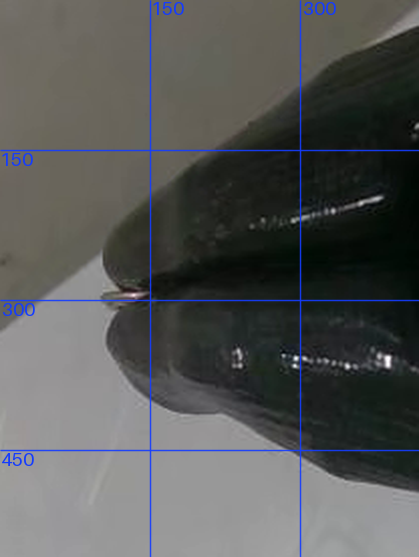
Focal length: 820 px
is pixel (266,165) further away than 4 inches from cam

no

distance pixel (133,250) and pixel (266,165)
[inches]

approx. 0.9 inches

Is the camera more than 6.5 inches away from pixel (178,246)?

no

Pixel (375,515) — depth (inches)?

approx. 9.1 inches

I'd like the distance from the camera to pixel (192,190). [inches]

approx. 3.0 inches

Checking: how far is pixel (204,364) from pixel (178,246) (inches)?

approx. 0.5 inches

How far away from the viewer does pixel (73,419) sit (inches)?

approx. 15.0 inches

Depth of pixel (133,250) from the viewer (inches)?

approx. 3.4 inches

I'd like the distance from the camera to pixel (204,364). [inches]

approx. 2.8 inches

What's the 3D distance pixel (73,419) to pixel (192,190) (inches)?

approx. 12.6 inches

